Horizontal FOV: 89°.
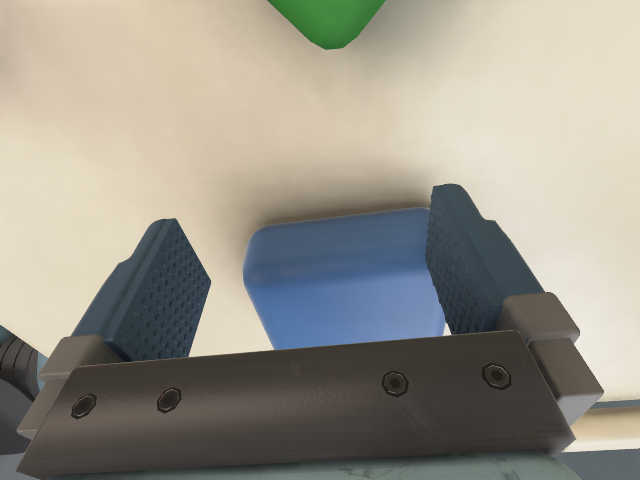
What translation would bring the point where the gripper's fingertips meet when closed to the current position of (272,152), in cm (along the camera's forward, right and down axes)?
(4.2, -2.1, -4.6)

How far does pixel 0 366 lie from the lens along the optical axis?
0.58 meters

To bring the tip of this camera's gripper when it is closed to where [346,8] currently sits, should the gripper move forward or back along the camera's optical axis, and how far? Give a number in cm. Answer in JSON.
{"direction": "back", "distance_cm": 4.6}

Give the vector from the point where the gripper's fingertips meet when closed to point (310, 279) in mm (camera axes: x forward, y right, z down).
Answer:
(38, 0, 21)

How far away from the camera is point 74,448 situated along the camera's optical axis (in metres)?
0.06

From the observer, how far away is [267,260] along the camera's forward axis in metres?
0.17

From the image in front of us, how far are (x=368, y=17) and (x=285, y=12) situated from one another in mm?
23

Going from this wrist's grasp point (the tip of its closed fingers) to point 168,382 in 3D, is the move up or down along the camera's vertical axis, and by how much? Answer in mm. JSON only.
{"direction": "down", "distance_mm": 29}

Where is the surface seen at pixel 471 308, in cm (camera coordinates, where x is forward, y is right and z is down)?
(8.8, 4.1, 1.9)

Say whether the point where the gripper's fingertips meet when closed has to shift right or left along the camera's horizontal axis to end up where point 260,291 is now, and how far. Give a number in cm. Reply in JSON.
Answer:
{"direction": "left", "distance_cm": 2.7}

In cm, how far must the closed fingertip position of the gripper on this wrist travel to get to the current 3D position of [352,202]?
7.2

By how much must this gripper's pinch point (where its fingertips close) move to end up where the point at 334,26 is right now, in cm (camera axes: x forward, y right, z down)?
(-4.3, 0.9, -5.8)

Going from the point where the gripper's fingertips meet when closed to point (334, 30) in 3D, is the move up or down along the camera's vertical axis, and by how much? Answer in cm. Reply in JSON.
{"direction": "up", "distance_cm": 5.8}

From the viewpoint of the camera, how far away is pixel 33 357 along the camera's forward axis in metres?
0.58

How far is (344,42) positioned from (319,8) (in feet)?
0.04

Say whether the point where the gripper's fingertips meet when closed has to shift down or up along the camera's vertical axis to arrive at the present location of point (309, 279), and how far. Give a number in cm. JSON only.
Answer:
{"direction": "down", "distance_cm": 2.1}

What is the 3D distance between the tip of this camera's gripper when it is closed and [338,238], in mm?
47

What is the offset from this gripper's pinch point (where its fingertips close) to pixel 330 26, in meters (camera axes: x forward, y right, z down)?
(-0.043, 0.008, -0.058)

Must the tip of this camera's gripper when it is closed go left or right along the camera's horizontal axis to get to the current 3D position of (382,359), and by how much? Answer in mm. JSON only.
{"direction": "right", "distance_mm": 17}
